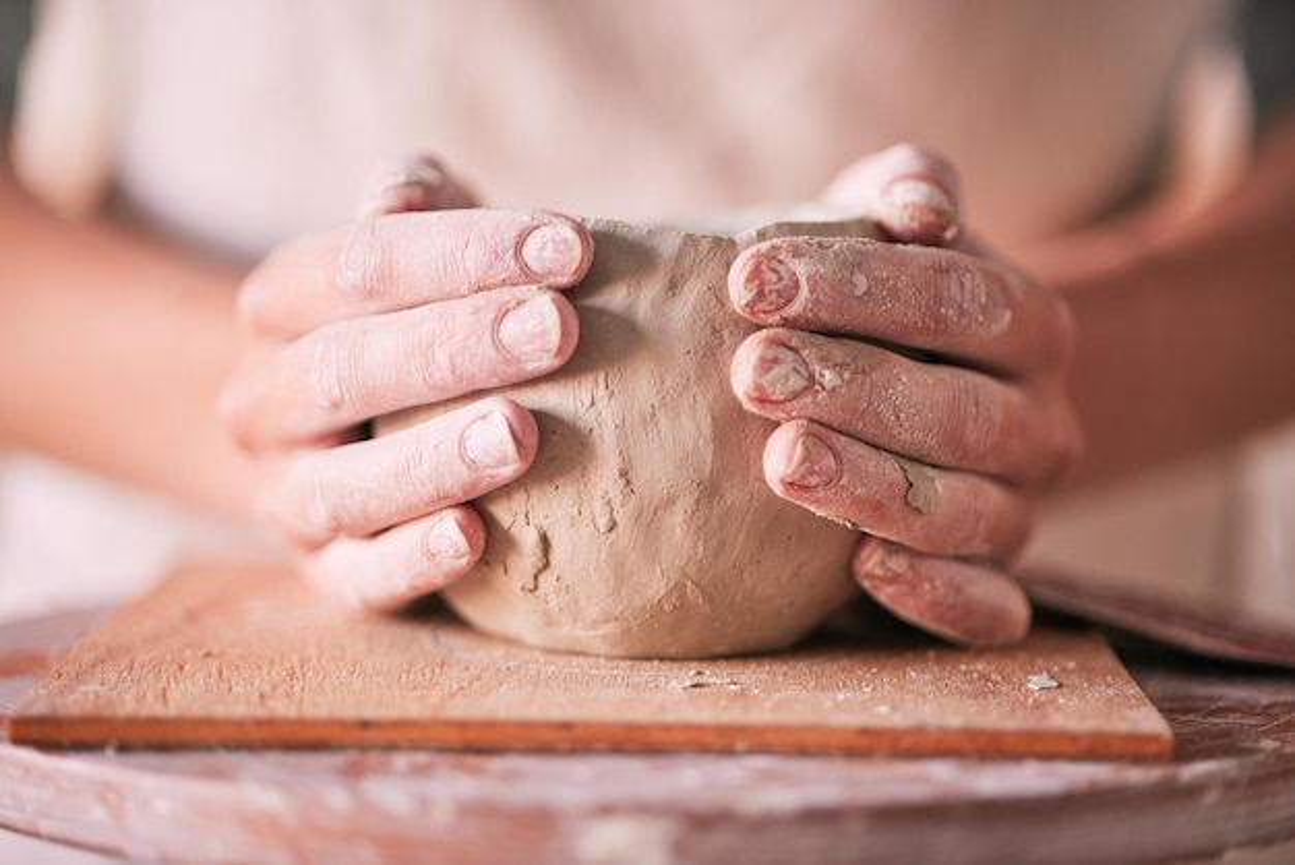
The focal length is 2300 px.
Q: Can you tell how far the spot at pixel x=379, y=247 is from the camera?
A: Somewhere near 443 mm.
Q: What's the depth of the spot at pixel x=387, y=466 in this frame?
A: Somewhere near 440 mm.
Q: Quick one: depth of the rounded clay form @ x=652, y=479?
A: Depth: 432 mm.
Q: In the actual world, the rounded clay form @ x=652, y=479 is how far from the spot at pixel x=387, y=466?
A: I'd say 51 mm.
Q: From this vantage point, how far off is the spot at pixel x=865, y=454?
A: It's 431 mm away.
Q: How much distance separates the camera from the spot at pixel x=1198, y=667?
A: Estimated at 471 mm.
